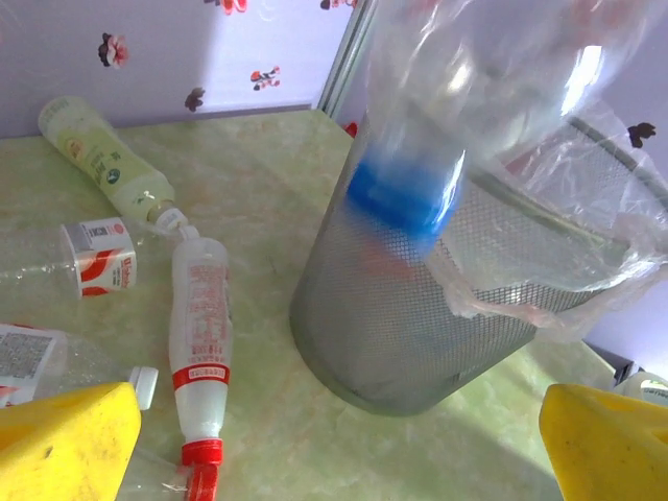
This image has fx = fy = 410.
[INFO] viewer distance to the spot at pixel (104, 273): 361 millimeters
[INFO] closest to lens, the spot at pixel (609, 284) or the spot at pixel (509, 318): the spot at pixel (609, 284)
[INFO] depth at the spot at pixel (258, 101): 753 millimeters
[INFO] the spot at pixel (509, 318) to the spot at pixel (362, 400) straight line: 185 millimeters
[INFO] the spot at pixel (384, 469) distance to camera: 379 millimeters
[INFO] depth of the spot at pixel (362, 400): 405 millimeters
